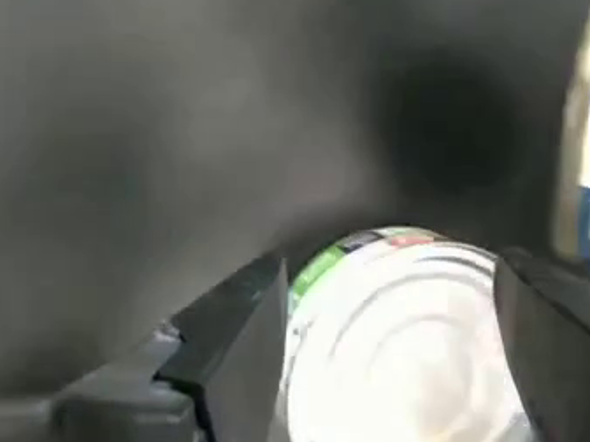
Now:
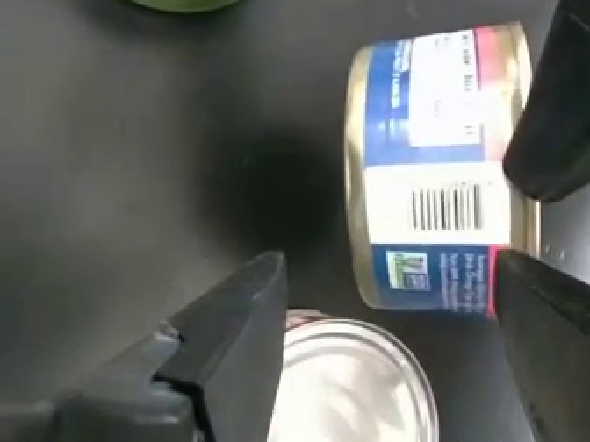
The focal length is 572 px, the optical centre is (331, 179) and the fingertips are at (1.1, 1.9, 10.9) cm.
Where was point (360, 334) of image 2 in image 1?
[486, 267]
